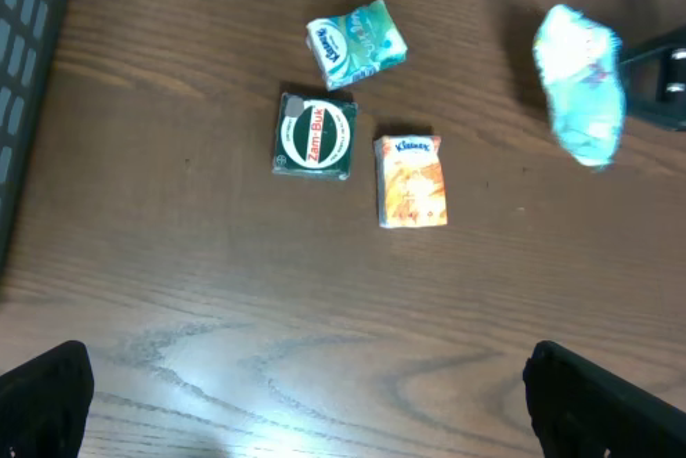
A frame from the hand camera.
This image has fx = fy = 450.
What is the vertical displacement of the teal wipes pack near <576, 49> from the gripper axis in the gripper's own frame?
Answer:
up: 3.7cm
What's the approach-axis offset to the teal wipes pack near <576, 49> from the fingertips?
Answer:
around 25.1cm
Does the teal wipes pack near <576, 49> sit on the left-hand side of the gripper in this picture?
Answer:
no
